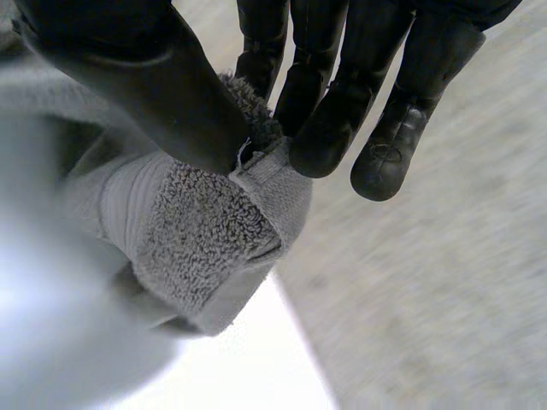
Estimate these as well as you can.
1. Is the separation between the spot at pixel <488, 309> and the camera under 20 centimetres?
no
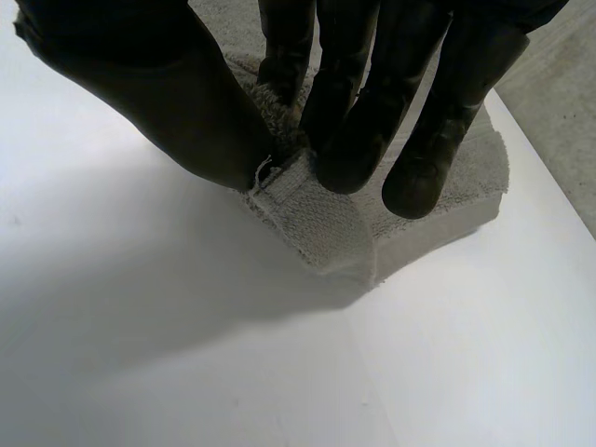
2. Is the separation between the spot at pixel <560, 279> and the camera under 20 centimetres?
no
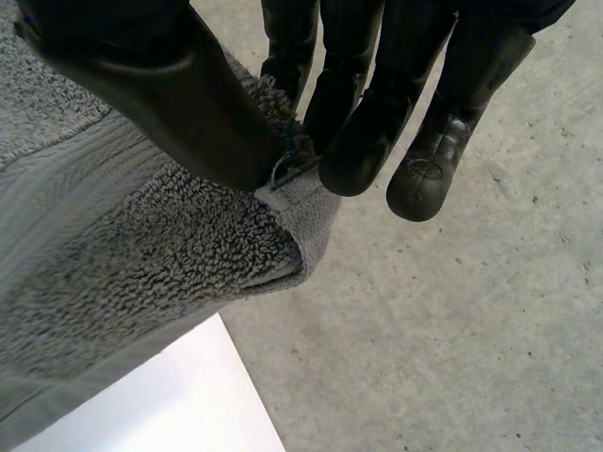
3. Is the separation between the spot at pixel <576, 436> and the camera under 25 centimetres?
no
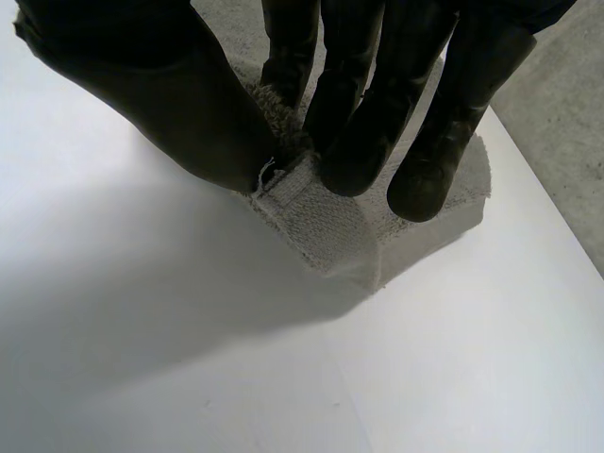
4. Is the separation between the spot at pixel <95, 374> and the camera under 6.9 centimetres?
no
